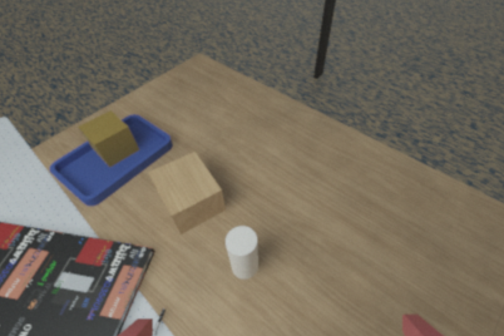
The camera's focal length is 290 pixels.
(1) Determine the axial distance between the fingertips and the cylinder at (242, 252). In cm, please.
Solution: 13.5 cm
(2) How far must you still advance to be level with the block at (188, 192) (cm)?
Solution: 19.7 cm
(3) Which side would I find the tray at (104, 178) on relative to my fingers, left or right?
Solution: Left
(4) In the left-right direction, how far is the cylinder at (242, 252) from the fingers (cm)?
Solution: 3.0 cm left
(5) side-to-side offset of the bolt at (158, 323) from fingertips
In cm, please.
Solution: 11.1 cm left
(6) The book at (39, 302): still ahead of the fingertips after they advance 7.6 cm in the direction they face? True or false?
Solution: True
